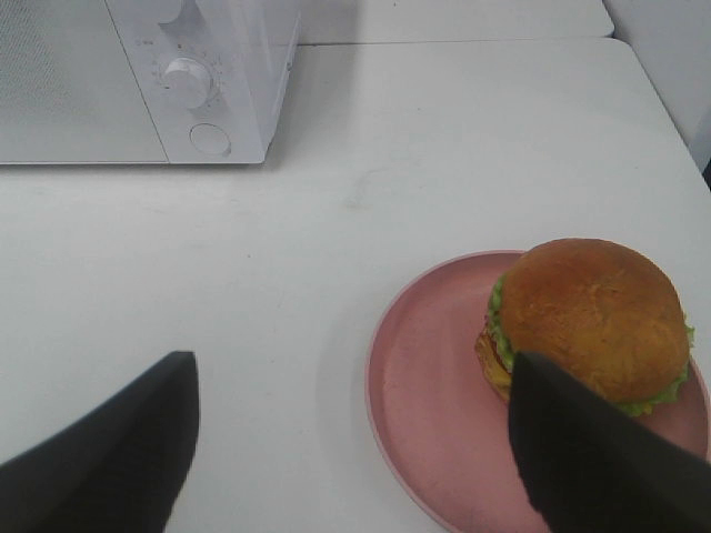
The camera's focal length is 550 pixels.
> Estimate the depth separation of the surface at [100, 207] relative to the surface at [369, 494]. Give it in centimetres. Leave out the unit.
18.4
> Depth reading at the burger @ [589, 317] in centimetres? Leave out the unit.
29.1
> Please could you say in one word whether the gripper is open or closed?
Open
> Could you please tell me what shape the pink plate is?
The pink plate is round.
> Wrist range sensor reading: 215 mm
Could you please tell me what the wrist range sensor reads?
The wrist range sensor reads 215 mm.
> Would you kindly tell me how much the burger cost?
I can't tell what the burger cost from a photo.
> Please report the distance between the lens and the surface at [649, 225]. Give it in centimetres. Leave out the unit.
47.3
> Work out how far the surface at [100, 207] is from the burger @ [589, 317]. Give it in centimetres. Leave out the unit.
43.3
